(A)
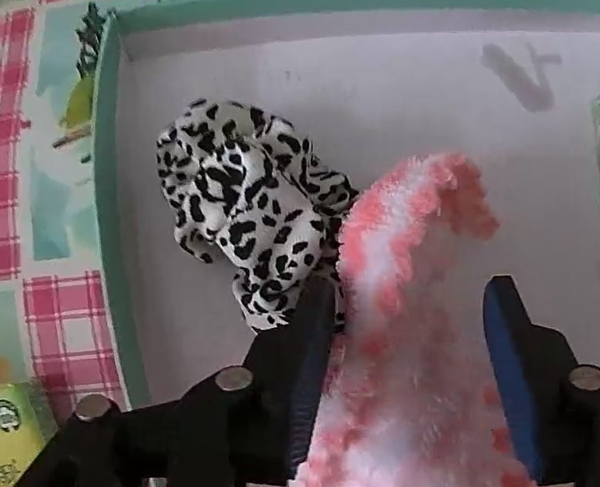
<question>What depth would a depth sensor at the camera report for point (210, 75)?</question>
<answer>Roughly 7.1 inches.</answer>
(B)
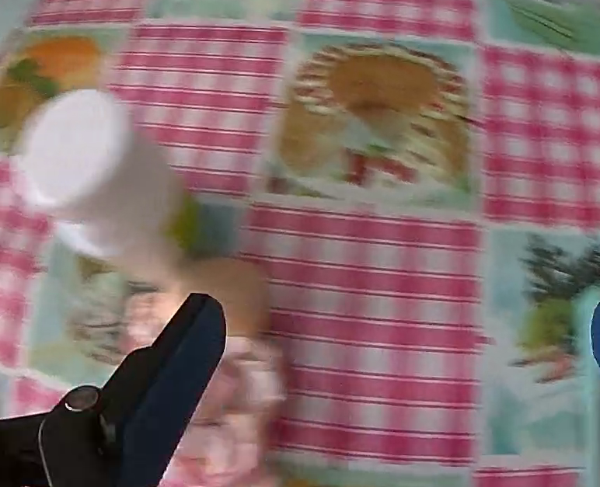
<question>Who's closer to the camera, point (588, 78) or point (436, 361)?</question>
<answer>Point (436, 361).</answer>
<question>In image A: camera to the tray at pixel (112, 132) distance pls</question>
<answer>Roughly 6.1 inches.</answer>
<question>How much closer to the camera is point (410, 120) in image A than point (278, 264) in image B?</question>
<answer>2.1 inches.</answer>
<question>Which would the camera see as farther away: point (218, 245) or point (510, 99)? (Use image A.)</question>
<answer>Point (510, 99).</answer>
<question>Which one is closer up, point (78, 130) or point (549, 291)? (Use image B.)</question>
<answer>Point (78, 130).</answer>
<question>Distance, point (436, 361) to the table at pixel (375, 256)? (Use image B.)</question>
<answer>Roughly 2.3 inches.</answer>
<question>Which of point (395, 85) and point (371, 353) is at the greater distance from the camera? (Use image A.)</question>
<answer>Point (395, 85).</answer>
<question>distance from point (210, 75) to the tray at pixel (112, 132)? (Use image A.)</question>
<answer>Roughly 1.9 inches.</answer>
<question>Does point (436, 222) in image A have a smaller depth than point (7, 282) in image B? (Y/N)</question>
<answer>Y.</answer>
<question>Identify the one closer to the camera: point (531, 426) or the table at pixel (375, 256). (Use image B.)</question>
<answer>Point (531, 426).</answer>
